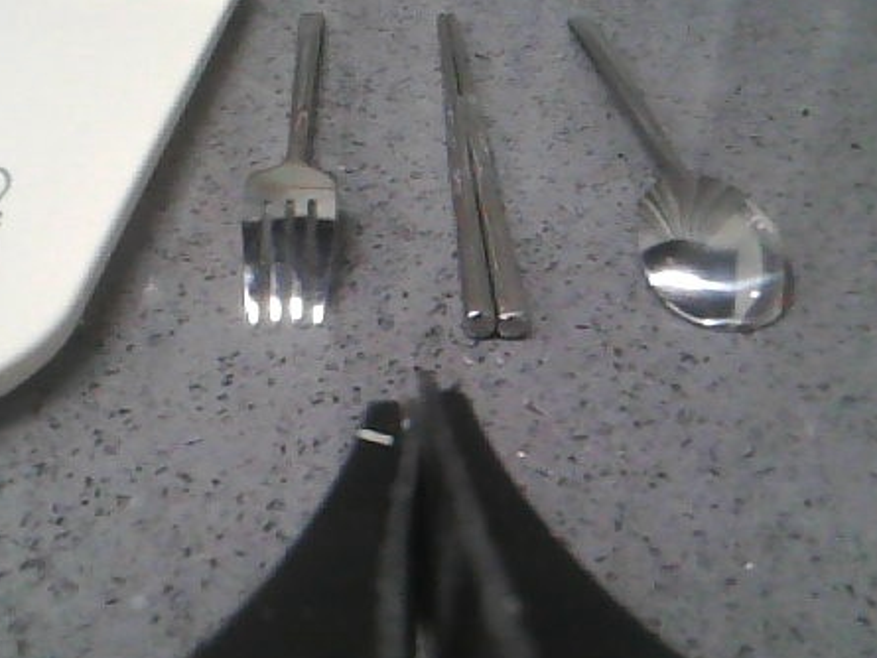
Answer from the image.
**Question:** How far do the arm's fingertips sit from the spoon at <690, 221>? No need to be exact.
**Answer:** 0.16 m

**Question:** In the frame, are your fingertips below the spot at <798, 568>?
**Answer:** no

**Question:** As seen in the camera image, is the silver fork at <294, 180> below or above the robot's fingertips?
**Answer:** above

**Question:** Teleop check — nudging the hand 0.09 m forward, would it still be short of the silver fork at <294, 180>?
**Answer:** yes

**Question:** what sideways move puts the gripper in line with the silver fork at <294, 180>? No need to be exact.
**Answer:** 0.03 m to the left

